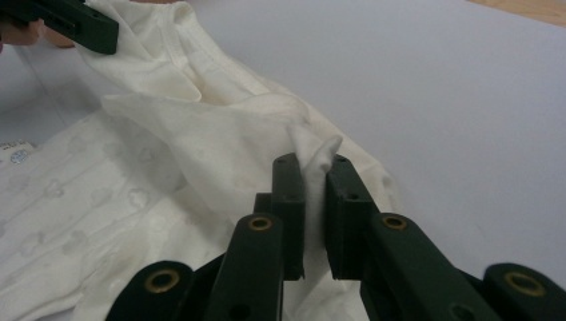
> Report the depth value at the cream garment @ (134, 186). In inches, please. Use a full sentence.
The z-distance from the camera to the cream garment @ (134, 186) is 8 in.
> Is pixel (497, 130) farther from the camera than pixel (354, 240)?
yes
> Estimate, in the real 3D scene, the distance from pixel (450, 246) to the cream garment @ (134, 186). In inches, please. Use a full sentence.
The cream garment @ (134, 186) lies at a distance from pixel (450, 246) of about 8 in.
